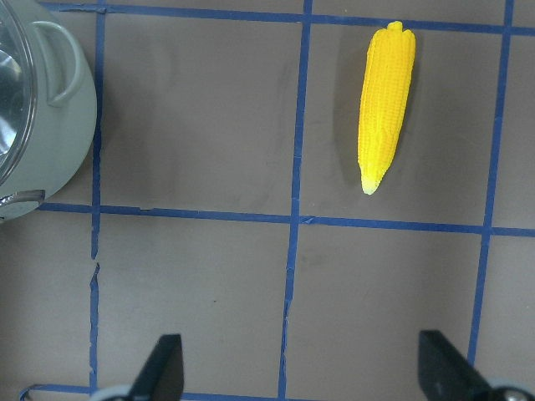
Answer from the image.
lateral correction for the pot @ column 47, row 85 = left
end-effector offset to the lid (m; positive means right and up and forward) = -0.292, 0.162, 0.271
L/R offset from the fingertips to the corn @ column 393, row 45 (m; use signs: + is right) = 0.116
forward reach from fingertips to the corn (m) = 0.270
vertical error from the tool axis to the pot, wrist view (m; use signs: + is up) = 0.140
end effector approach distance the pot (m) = 0.191
